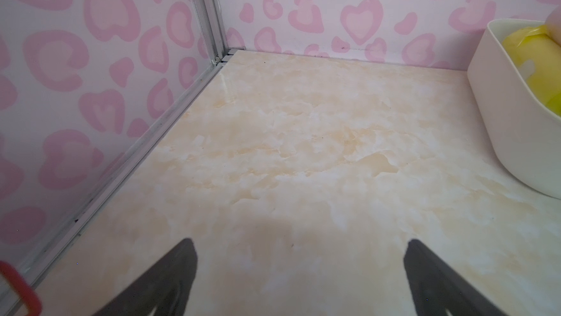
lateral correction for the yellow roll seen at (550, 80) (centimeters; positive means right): +24
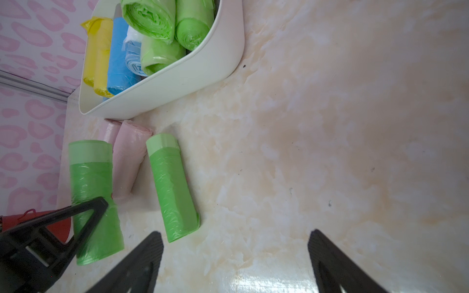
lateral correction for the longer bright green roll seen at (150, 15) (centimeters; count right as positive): -9
